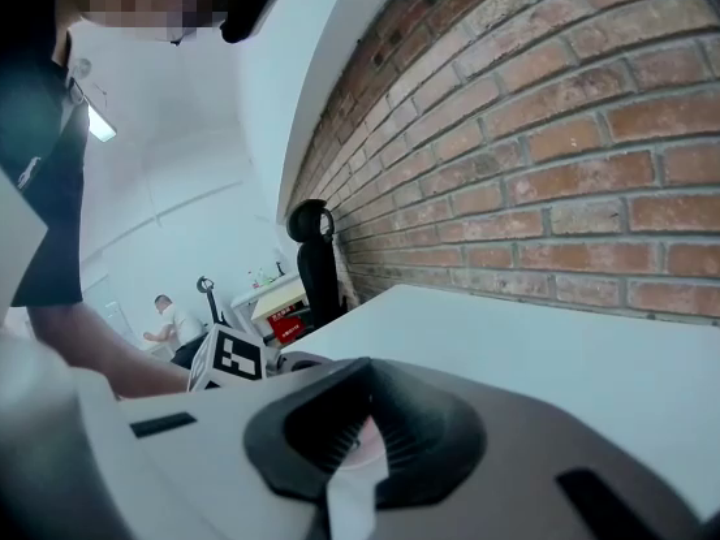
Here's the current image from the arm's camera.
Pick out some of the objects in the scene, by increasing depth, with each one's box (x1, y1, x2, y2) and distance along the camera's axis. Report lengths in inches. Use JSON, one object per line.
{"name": "white cube with marker", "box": [187, 324, 267, 392], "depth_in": 5.8}
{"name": "black office chair", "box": [286, 199, 346, 329], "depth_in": 28.7}
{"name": "white desk", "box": [251, 278, 306, 323], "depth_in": 50.8}
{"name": "white desk", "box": [230, 273, 299, 336], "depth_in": 64.3}
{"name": "red box", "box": [268, 302, 305, 345], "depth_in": 74.8}

